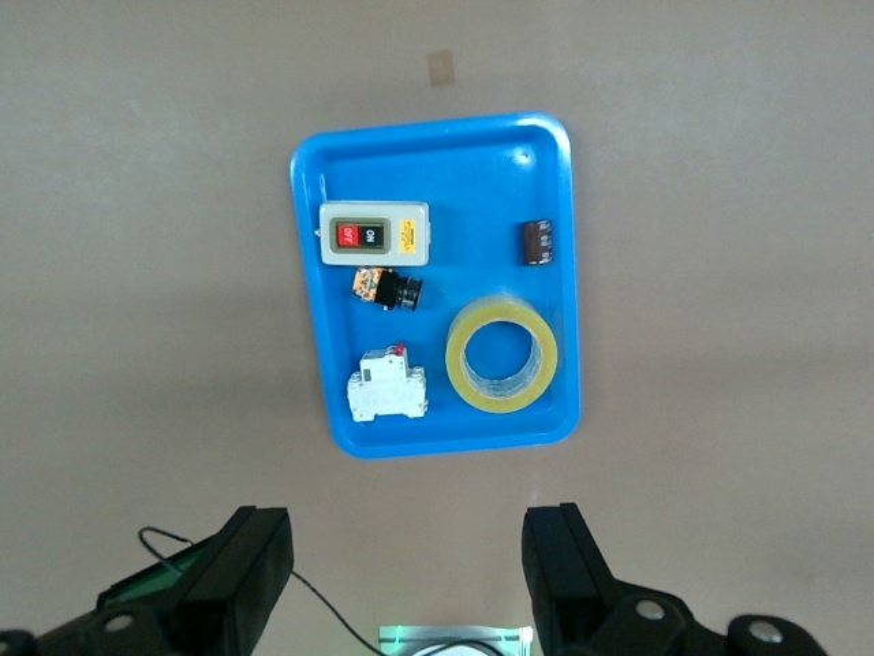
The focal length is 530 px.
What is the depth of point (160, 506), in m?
0.62
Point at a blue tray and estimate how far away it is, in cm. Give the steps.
Position in the image: (489, 174)
Endpoints: (426, 123), (457, 451)
Size in pixels = √((457 − 426)² + (451 − 123)²) = 329 px
True size ≈ 32.9 cm
Distance from the camera = focal length × true size / size in pixels = 530 × 32.9 / 329 = 53.0 cm
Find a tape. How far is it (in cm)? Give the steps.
Position in the image: (508, 395)
Endpoints: (459, 314), (540, 395)
Size in pixels = √((540 − 459)² + (395 − 314)²) = 115 px
True size ≈ 11.6 cm
Distance from the camera = focal length × true size / size in pixels = 530 × 11.6 / 115 = 53.5 cm
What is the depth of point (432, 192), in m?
0.53
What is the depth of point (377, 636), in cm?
66.6
